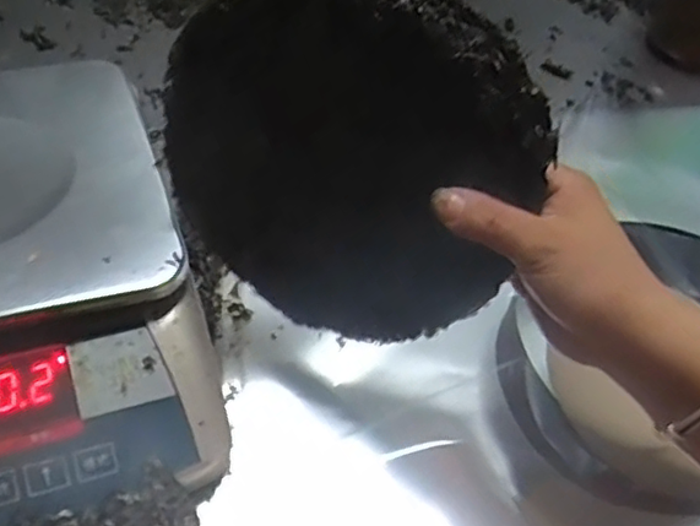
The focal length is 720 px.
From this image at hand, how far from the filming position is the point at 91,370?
0.433m

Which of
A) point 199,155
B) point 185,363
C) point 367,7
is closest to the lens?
point 367,7

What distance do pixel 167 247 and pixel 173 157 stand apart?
5.8 cm

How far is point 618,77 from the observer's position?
0.728 m

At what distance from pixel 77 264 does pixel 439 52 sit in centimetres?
26.2

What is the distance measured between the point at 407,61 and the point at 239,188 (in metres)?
0.134

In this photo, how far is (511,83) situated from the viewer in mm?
322

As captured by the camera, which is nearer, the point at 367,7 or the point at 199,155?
the point at 367,7

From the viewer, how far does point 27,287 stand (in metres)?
0.435

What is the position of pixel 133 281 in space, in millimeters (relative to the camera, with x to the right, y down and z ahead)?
(-133, 11, 439)

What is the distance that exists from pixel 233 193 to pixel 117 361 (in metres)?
0.126

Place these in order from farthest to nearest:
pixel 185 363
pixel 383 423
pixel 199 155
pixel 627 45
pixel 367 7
pixel 627 45 > pixel 383 423 > pixel 185 363 > pixel 199 155 > pixel 367 7

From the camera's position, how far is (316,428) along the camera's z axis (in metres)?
0.550

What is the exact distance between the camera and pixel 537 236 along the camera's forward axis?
0.332 m

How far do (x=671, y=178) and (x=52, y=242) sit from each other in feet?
1.648

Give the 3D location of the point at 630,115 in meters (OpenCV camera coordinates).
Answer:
(0.263, -0.138, 0.682)

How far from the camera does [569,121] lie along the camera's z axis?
668 millimetres

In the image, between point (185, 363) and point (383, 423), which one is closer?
point (185, 363)

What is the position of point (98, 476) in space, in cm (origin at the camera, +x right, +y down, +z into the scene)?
(-14.6, 12.4, 41.9)

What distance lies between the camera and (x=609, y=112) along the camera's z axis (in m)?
0.688

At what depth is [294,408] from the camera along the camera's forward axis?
1.804 ft

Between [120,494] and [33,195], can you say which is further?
[33,195]

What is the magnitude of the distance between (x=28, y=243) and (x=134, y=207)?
0.225 feet
